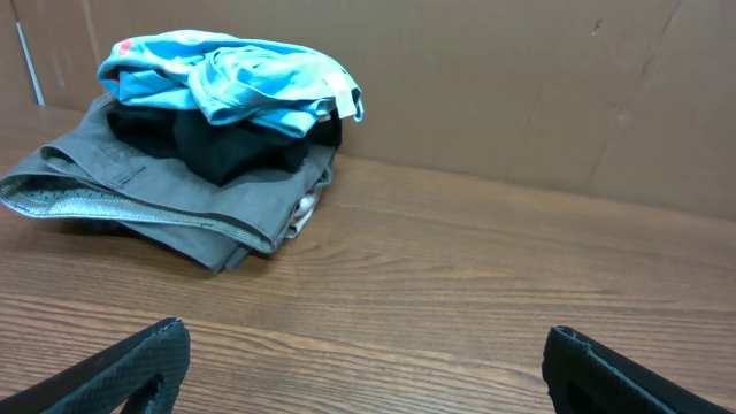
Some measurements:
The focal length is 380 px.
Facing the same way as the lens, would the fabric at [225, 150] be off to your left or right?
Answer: Left
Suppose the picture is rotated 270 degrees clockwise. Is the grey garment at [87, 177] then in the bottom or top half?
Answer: Bottom
